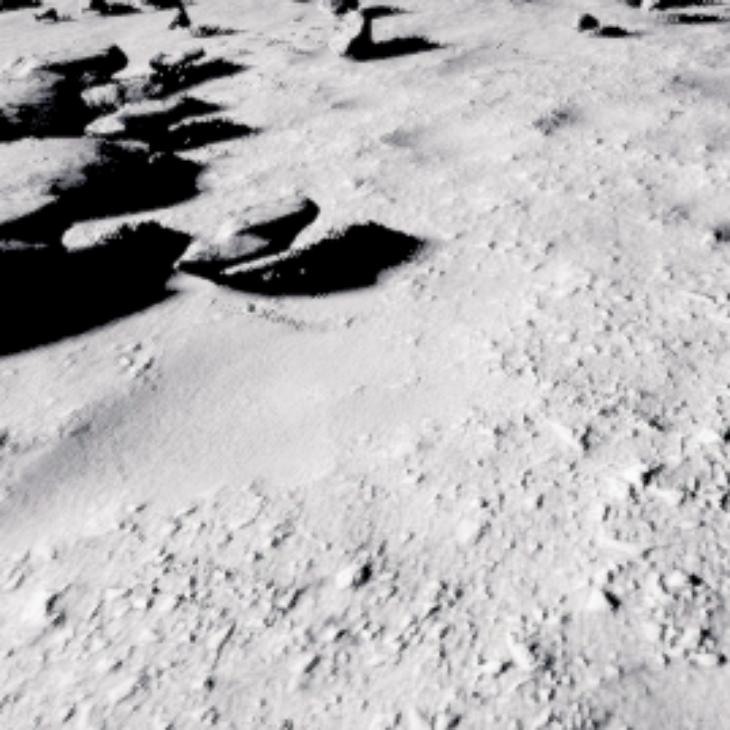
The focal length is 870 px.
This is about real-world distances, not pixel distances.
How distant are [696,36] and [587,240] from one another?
4773 millimetres

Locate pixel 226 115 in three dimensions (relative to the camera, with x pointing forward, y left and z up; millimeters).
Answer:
(7799, 1049, 1992)

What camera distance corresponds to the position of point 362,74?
8.31 metres

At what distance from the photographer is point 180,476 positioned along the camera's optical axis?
305 centimetres

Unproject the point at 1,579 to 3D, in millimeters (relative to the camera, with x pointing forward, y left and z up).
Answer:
(2752, 1045, -650)

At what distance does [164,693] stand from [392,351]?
1724 millimetres

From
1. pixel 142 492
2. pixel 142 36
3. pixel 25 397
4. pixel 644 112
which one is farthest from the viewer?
pixel 142 36

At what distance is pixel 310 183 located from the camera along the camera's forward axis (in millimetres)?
5690

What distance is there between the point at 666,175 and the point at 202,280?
252cm

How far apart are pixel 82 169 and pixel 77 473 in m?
3.17

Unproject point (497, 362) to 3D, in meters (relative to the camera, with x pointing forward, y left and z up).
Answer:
(3.30, -0.52, 0.00)

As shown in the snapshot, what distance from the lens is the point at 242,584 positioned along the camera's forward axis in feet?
8.13

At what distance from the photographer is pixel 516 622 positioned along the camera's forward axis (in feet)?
6.88

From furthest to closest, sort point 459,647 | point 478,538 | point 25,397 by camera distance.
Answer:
point 25,397 → point 478,538 → point 459,647

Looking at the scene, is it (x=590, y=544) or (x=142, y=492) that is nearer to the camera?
(x=590, y=544)

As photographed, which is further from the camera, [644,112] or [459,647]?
[644,112]

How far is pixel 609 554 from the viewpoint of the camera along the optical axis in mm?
2235

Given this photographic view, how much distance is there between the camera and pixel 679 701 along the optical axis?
177 centimetres

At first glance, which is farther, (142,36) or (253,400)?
(142,36)

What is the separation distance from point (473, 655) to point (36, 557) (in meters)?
1.46

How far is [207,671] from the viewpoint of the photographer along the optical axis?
7.25 feet

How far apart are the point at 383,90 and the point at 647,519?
5948 millimetres

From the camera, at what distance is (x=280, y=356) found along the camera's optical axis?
3683 mm
